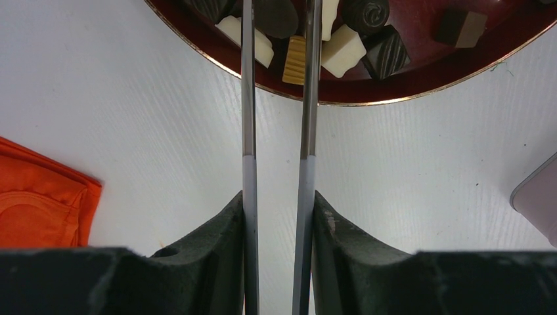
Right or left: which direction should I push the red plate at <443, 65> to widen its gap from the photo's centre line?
right
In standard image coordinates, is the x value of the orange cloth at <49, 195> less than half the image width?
yes
